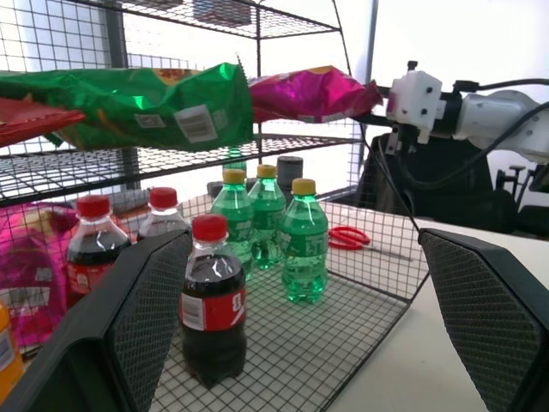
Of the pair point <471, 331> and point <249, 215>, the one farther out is point <249, 215>.
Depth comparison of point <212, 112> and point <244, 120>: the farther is point <244, 120>.
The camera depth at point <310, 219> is 401 millimetres.
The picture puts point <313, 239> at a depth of 399 millimetres.
